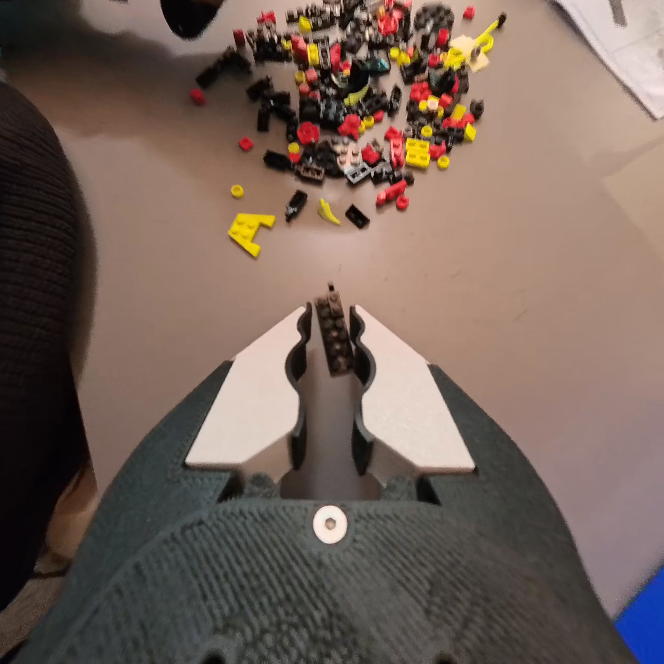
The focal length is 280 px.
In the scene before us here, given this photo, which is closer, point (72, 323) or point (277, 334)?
point (277, 334)

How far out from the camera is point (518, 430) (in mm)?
159

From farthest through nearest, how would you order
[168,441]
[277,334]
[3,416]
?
[3,416] > [277,334] > [168,441]

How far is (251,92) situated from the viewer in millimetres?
208

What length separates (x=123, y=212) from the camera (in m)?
0.194

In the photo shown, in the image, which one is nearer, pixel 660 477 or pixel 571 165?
pixel 660 477

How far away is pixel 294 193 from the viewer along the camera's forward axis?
0.619 feet

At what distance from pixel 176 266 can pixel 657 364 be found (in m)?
0.303

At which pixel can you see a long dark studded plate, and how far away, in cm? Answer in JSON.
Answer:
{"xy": [333, 338], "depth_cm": 17.2}

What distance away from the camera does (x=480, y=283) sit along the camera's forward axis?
7.04 inches

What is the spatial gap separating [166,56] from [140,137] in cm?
7.9

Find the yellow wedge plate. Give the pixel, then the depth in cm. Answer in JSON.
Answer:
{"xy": [249, 230], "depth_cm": 18.7}

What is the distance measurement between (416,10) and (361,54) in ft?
0.216

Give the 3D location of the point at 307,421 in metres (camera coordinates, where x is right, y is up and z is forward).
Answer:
(-0.014, -0.052, 0.162)

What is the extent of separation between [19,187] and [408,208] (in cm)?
23.6

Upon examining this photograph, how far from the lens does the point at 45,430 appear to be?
16.5 cm

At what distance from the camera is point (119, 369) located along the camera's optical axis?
0.559 ft

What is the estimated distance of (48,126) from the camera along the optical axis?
194 millimetres

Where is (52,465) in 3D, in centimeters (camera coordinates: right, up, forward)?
(-17.4, -8.3, 17.4)
